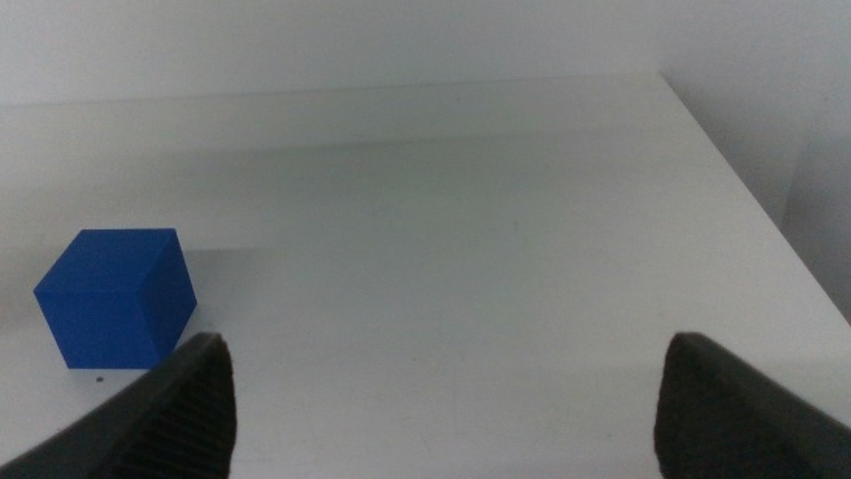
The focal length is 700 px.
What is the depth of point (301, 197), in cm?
47.7
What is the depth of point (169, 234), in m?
0.349
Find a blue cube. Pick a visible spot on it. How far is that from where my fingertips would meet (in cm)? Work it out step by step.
Where the fingertips would meet: at (442, 392), depth: about 11.9 cm
Blue cube: at (115, 293), depth: about 31.5 cm
Forward = object depth - fingertip depth = 31.5 - 11.9 = 19.6 cm
Right of the fingertips: about -13.4 cm
Down from the fingertips: about 0.8 cm
Distance = sqrt(forward^2 + right^2 + down^2) = sqrt(19.6^2 + (-13.4)^2 + 0.8^2) = 23.8 cm
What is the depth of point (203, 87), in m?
0.631
